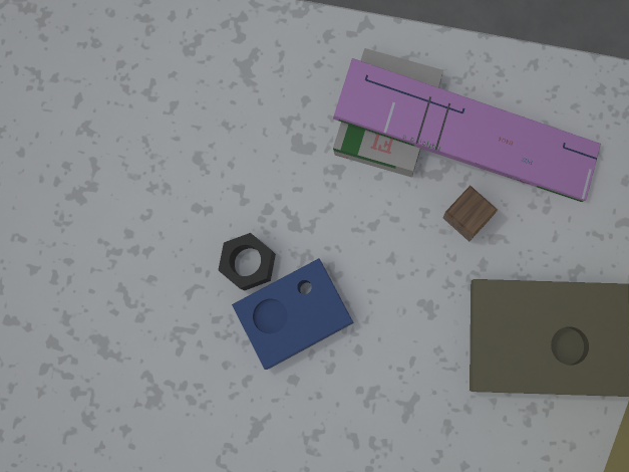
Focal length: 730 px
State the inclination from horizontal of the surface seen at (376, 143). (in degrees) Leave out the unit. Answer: 0
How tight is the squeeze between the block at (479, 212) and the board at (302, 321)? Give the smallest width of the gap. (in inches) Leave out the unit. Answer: 3
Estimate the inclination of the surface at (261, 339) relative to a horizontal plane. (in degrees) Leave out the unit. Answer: 0
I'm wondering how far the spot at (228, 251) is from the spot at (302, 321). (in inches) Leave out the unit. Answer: 3
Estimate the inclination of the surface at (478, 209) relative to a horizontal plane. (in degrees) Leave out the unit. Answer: 0
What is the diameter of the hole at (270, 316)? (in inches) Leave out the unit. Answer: 1
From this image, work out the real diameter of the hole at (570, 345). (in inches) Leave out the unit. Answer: 1
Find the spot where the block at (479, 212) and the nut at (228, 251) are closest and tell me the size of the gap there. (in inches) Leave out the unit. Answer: 5
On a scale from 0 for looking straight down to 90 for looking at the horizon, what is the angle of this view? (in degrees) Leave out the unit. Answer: 11
